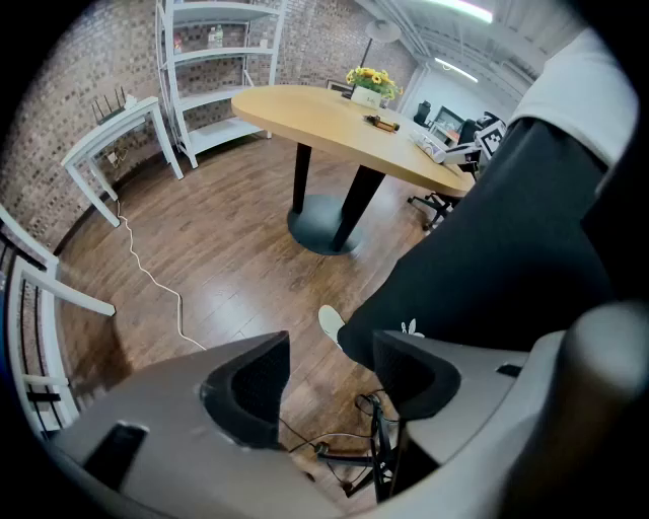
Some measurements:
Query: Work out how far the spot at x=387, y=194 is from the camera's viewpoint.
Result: 145 centimetres
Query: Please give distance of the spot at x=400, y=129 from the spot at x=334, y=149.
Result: 42 centimetres
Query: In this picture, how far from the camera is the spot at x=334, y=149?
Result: 23 centimetres
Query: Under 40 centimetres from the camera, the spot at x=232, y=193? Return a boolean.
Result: false
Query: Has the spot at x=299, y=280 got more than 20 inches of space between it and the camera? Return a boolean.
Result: true
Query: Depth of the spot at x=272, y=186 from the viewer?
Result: 115 centimetres
